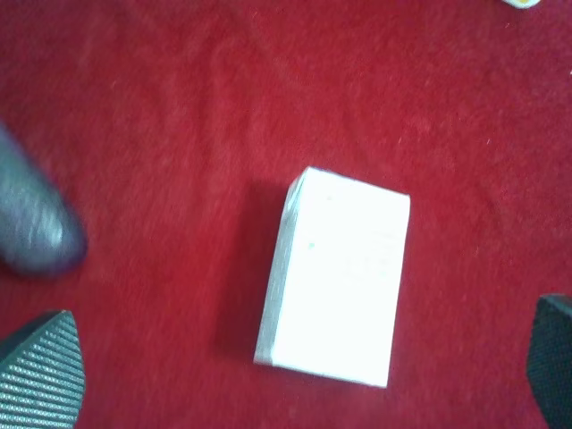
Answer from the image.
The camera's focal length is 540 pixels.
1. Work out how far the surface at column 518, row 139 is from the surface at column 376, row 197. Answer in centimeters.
Estimated: 15.3 cm.
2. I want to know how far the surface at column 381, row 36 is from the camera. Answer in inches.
15.1 in.
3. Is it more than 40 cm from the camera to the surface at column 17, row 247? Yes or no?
No.
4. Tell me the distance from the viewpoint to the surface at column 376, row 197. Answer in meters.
It's about 0.312 m away.
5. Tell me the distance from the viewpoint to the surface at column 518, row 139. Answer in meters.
I'd estimate 0.400 m.
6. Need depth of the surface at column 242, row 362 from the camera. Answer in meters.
0.312 m from the camera.
